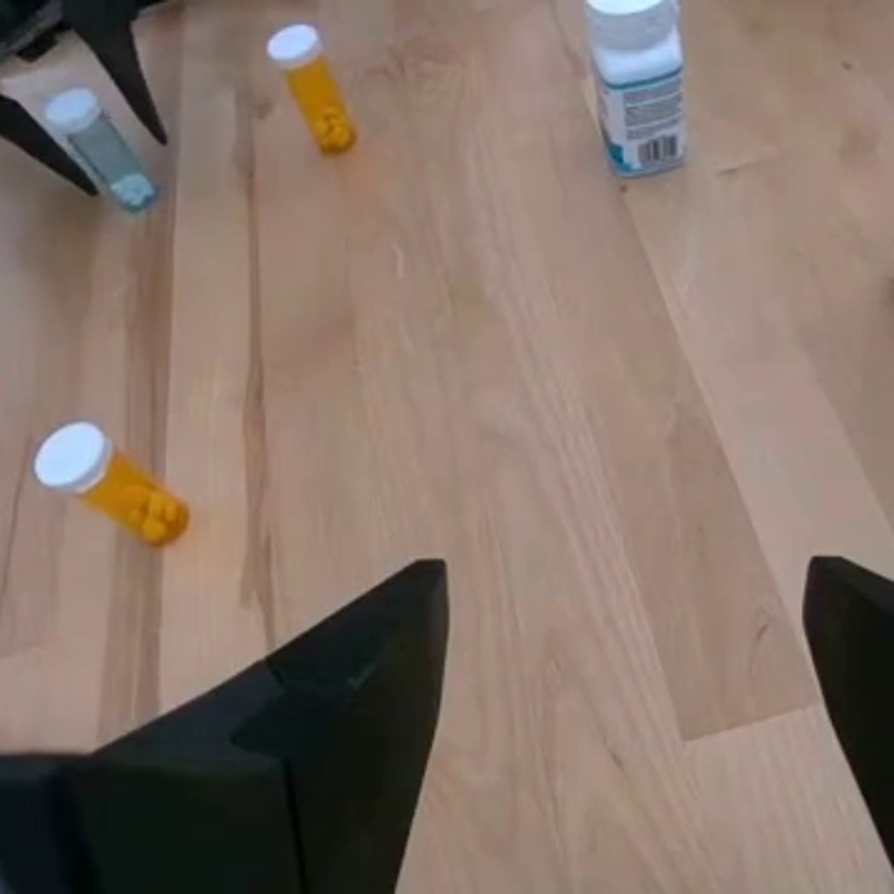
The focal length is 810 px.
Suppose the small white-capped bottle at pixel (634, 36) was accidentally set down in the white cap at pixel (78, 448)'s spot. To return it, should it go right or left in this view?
Right

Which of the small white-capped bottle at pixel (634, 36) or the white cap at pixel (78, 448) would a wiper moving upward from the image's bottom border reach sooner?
The white cap

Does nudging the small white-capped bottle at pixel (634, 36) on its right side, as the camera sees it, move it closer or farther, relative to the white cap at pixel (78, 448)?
Closer

